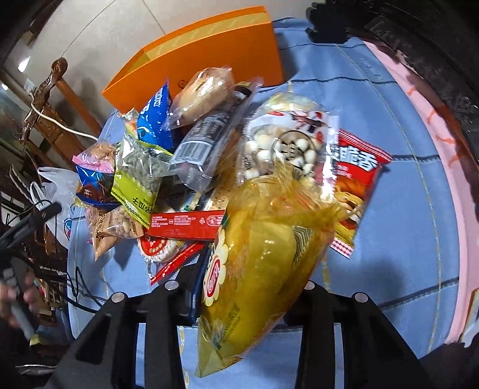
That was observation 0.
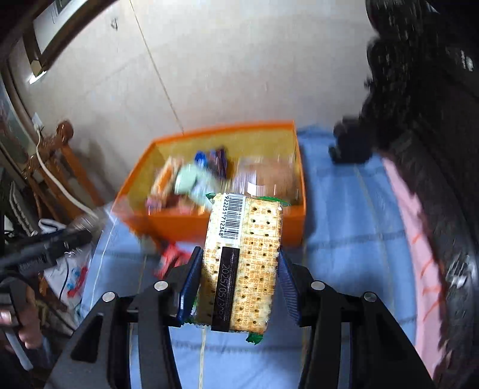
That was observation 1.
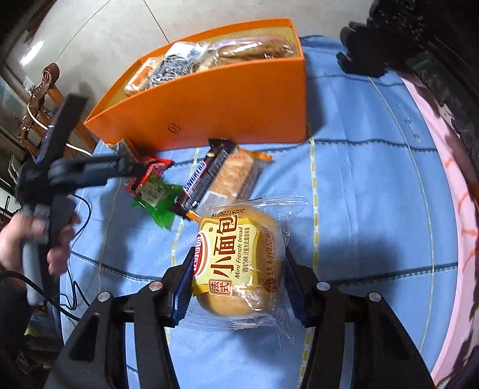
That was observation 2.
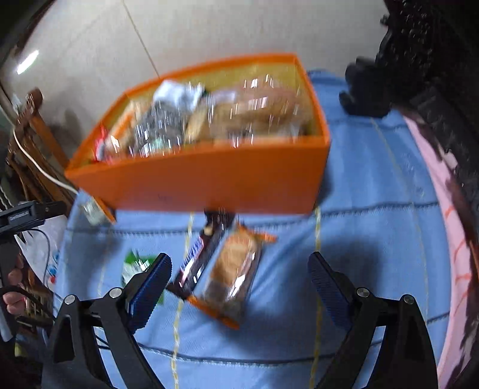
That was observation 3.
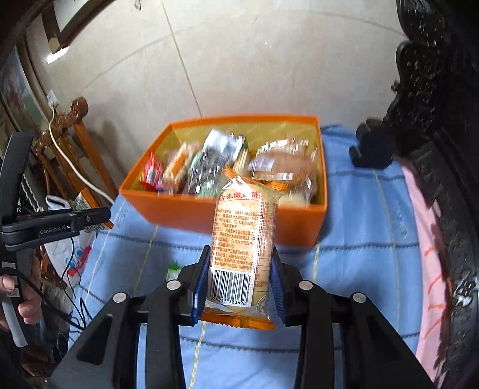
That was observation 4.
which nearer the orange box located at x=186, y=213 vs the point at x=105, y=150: The orange box located at x=186, y=213.
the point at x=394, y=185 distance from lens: 30.2cm.
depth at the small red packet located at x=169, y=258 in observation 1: 30.8cm.
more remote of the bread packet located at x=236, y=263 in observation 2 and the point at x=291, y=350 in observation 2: The point at x=291, y=350 in observation 2.
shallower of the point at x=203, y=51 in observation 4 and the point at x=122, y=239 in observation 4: The point at x=203, y=51 in observation 4.
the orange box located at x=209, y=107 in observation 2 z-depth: 17.8cm.
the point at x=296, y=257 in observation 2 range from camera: 16.7cm.
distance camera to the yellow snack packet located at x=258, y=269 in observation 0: 5.0cm.
